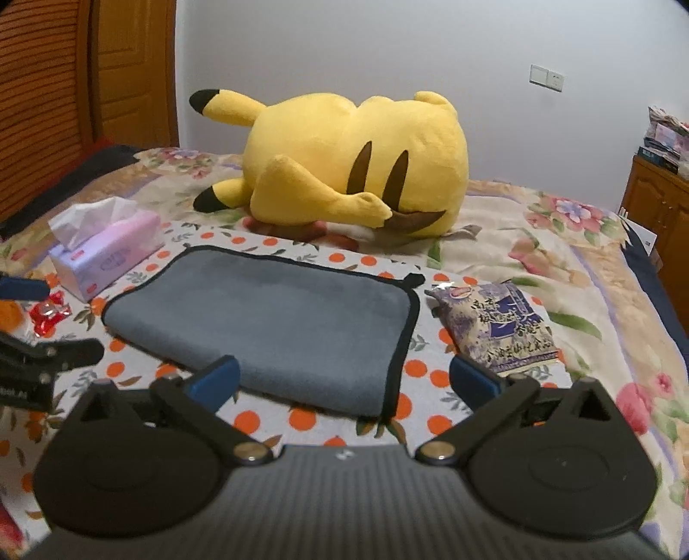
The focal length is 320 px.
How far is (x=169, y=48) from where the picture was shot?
1244 millimetres

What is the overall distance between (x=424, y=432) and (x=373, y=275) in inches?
8.44

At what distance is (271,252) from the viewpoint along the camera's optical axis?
422 millimetres

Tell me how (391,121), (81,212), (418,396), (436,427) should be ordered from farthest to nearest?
(391,121)
(81,212)
(418,396)
(436,427)

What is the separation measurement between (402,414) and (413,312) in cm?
11.2

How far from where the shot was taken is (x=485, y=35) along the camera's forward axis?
3.286 feet

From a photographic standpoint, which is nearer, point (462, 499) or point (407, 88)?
point (462, 499)

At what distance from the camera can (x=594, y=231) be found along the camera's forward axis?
23.28 inches

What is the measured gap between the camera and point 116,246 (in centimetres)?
33.0

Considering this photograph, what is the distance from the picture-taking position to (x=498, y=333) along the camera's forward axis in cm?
27.7

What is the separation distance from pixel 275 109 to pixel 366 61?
106.4cm

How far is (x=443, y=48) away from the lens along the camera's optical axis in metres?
1.097

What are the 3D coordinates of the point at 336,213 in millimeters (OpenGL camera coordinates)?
(-13, 95, -437)

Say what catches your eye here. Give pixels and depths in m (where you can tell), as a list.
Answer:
- bed (560, 259): 0.503 m
- red wrapper (48, 317)
- purple snack packet (495, 328): 0.280 m

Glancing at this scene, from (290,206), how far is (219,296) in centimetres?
18.1

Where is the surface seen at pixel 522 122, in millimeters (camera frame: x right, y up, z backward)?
(827, 741, -1185)

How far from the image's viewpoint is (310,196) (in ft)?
1.376

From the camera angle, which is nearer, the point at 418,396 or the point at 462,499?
the point at 462,499
